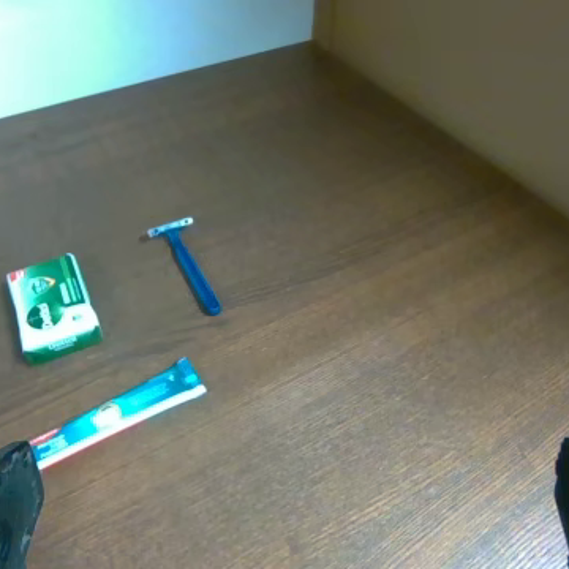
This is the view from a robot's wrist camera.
### From the camera's angle, does the toothpaste tube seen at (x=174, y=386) head right if it's pushed away from the green packet seen at (x=56, y=316)?
yes

### If the green packet seen at (x=56, y=316) were pushed a little toward the right edge of the frame, would it get farther from the centre?
no

